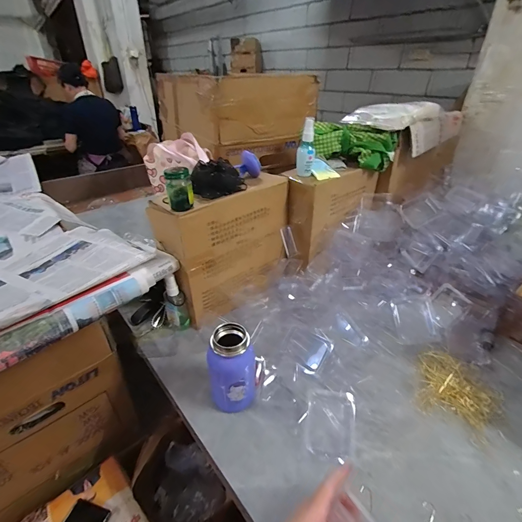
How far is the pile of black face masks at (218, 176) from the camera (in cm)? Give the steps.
Edge pixels: (190, 179), (244, 179)
True span ~ 10.6 cm
Apparent span = 244 - 190 = 54 px
Focal length ~ 300 px
Distance = focal length * true span / apparent span = 300 * 10.6 / 54 = 58.9 cm
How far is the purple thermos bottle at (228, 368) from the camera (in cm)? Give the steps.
Edge pixels: (225, 323), (237, 412)
True span ~ 14.2 cm
Apparent span = sqrt((237 - 225)**2 + (412 - 323)**2) = 90 px
Distance = focal length * true span / apparent span = 300 * 14.2 / 90 = 47.3 cm
